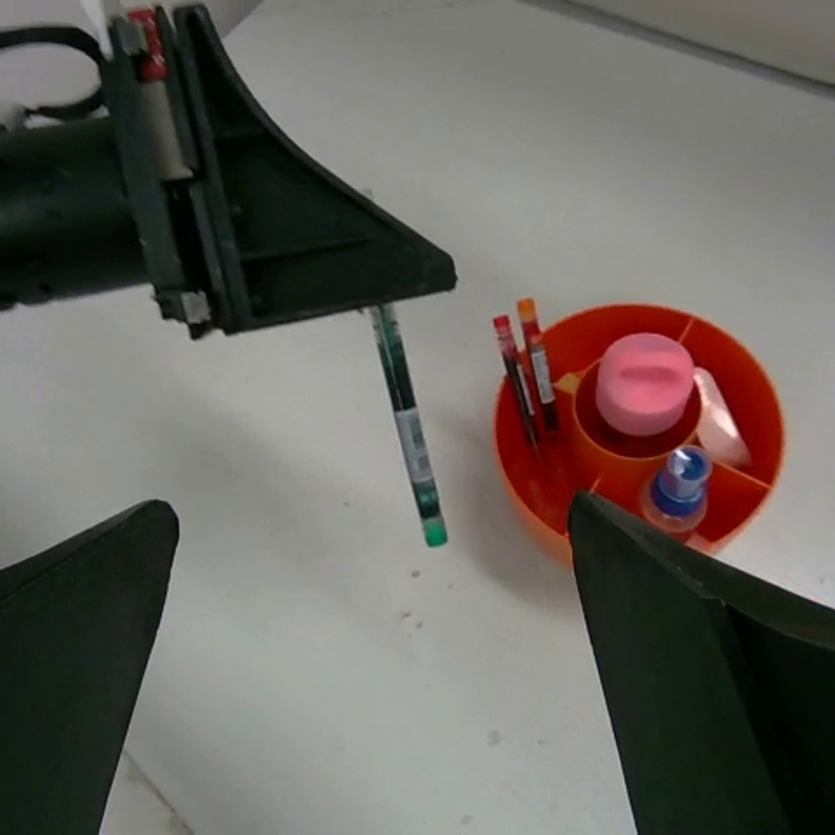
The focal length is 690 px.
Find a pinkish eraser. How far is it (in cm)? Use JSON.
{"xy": [644, 381], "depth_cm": 30.5}
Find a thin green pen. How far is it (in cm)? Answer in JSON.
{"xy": [394, 357], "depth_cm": 25.9}
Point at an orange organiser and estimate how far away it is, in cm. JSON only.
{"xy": [587, 456], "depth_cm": 35.1}
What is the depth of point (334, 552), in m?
0.467
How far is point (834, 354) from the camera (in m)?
0.449
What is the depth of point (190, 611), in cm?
47.2
